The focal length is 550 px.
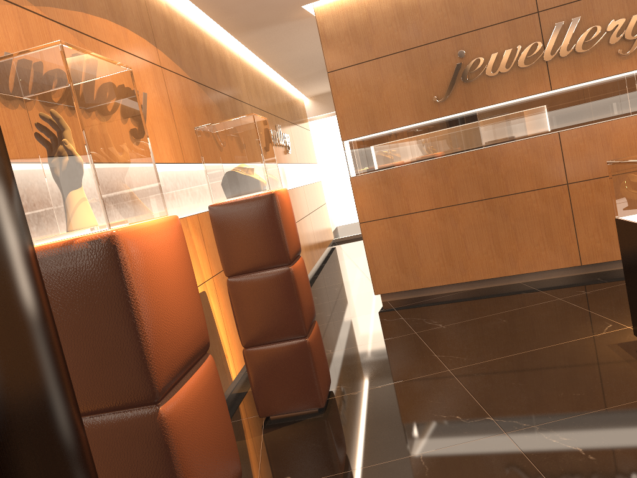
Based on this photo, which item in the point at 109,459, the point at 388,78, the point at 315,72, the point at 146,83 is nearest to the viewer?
the point at 109,459

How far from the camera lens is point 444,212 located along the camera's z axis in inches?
229

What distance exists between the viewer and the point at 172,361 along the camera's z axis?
1.58 meters

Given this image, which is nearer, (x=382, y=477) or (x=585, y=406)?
(x=382, y=477)

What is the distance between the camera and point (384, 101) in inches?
229

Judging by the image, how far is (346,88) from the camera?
5914mm

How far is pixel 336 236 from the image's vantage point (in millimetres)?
12727

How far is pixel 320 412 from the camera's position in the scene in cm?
366

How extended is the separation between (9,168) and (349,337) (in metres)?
4.93

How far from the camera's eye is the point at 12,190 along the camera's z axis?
1.17ft

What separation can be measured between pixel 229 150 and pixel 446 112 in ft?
9.64

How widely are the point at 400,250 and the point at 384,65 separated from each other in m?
1.97

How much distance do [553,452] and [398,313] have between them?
303 cm

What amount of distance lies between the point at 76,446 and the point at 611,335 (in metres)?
4.19

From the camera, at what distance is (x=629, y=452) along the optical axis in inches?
98.5

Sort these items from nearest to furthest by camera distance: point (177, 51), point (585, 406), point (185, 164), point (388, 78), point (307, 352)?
1. point (585, 406)
2. point (307, 352)
3. point (185, 164)
4. point (177, 51)
5. point (388, 78)

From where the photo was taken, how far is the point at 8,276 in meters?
0.31

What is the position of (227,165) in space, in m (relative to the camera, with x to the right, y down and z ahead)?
(-0.58, -0.47, 3.53)

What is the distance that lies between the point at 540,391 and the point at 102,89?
114 inches

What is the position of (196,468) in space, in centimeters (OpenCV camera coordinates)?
(-35, 66, 158)

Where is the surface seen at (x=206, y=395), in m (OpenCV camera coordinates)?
(-0.36, 0.50, 1.76)

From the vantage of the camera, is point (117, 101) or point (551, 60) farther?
point (551, 60)

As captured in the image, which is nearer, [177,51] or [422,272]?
[177,51]
